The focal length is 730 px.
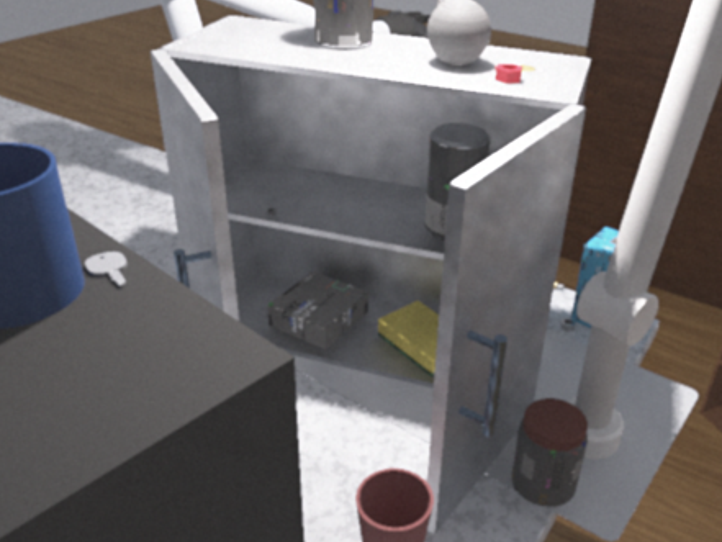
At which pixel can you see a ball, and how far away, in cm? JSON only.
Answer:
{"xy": [459, 31], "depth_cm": 72.6}

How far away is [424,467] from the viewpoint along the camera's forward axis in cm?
81.4

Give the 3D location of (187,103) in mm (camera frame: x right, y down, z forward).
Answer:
(-157, -152, 672)

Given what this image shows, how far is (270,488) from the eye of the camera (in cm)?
50.5

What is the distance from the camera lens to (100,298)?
521mm

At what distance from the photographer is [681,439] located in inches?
76.91

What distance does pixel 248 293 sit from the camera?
1.08 metres

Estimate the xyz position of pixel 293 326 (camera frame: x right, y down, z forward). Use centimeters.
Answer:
(-8.9, 7.5, 98.8)

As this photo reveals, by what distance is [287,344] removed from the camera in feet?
3.23

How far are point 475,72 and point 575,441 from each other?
0.39m

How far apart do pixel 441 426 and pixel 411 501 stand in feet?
0.27

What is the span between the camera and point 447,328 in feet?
1.96

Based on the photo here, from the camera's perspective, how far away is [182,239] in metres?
0.89
